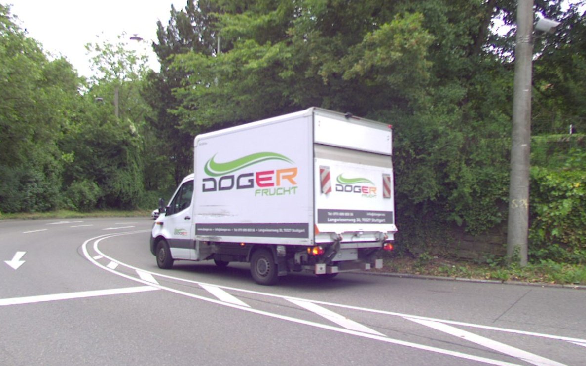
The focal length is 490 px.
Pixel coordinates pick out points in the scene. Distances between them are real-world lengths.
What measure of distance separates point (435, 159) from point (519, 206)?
1833 millimetres

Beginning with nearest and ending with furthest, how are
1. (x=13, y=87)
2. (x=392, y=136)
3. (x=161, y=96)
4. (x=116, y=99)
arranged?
(x=392, y=136)
(x=161, y=96)
(x=13, y=87)
(x=116, y=99)

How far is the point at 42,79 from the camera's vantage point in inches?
1183

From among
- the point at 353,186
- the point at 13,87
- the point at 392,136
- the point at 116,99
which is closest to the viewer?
the point at 353,186

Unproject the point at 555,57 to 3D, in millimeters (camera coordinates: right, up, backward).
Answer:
(6391, 2985, -12359)

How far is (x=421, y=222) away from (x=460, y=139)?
232 cm

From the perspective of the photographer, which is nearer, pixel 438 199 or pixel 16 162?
pixel 438 199

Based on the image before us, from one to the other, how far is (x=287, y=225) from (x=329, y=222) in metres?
0.93

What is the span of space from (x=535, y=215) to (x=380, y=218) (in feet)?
12.9

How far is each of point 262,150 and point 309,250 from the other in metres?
2.07

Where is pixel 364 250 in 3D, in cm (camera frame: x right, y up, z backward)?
(114, -104, -795)

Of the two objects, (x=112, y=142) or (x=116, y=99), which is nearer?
(x=112, y=142)

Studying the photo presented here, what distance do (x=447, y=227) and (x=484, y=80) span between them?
20.1 feet

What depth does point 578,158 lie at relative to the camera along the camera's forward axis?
12.2 m

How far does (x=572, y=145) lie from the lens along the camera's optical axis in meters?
11.6

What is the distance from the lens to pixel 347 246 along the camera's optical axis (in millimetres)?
7622

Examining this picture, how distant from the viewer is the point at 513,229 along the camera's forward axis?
32.4 feet

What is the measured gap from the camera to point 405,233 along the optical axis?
872 cm

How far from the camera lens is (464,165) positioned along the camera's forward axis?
10.5 metres

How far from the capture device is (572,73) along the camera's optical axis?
1472cm

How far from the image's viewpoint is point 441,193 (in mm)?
10857

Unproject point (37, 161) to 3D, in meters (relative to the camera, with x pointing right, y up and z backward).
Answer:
(-19.15, 1.59, -35.88)

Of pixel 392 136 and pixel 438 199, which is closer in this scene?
pixel 392 136
